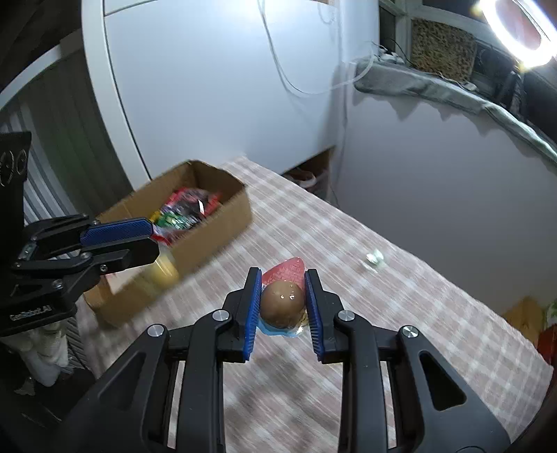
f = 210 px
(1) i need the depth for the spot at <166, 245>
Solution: 21.7 cm
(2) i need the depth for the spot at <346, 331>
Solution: 6.9 cm
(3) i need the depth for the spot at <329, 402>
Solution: 14.3 cm
